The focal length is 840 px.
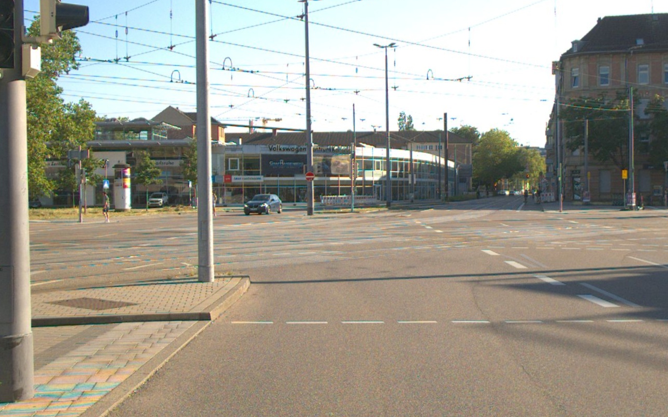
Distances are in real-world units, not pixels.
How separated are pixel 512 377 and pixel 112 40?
16949 mm

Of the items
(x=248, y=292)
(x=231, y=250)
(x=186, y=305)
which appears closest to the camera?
(x=186, y=305)

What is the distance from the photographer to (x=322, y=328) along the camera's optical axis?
388 inches

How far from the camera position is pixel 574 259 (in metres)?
19.7

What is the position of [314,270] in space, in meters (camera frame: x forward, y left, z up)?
(16.94, 0.39, -1.19)

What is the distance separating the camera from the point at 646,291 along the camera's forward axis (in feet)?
45.9

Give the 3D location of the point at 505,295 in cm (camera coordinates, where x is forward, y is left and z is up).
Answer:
(1341, -275, -134)

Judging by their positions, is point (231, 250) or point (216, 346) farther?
point (231, 250)

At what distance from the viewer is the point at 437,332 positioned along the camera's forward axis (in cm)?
959

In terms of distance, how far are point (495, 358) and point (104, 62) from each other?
2014cm

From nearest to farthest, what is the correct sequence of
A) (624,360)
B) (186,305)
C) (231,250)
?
(624,360)
(186,305)
(231,250)

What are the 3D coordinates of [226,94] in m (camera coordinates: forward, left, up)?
(33.88, 4.36, 4.37)

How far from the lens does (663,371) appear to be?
7.48m

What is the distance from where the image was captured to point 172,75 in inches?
1165

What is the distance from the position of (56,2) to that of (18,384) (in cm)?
269

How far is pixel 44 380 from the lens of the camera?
6.93 metres

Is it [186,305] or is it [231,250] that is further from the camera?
[231,250]

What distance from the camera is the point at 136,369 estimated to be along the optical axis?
7340mm

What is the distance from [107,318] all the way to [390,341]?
3468mm

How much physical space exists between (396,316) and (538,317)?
186 centimetres

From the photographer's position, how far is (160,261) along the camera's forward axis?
19.3m

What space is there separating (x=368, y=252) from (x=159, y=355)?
1362cm

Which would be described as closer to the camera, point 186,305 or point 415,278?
point 186,305
